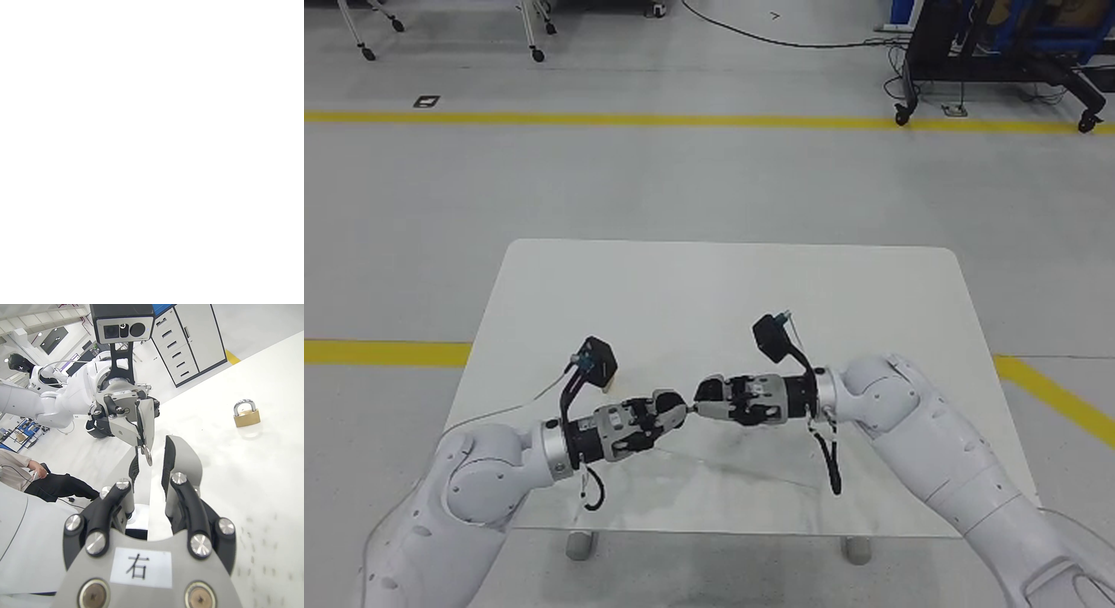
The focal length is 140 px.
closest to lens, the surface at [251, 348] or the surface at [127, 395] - the surface at [127, 395]
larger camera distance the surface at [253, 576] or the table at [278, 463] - the table at [278, 463]
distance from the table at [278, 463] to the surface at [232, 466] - 2.7 in
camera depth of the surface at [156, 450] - 16.8 in
